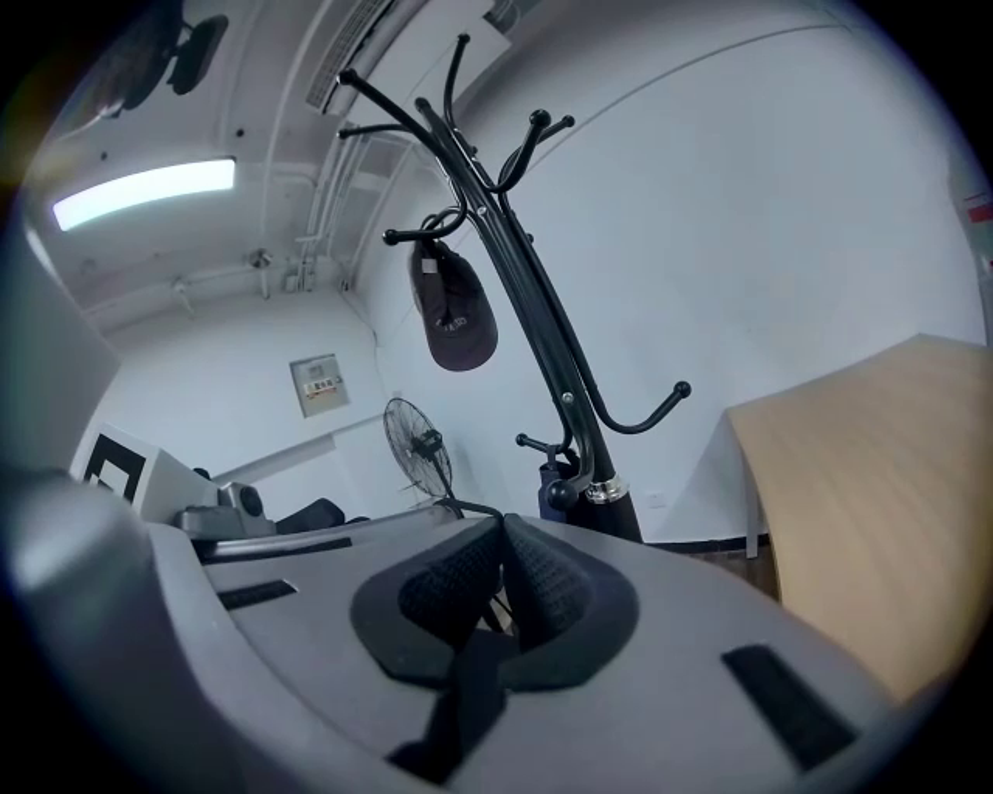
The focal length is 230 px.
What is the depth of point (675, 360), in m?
0.802
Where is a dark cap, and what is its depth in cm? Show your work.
Pixel: (460, 326)
Edges: (421, 312), (484, 293)
Size in the image = √((484 − 421)² + (312 − 293)²) = 66 px
Actual size ≈ 12.8 cm
Depth = focal length × actual size ÷ size in the image = 230 × 12.8 ÷ 66 = 44.6 cm
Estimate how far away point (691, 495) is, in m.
0.868
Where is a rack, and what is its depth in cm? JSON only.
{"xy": [481, 199], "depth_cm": 23.7}
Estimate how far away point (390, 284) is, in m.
1.882
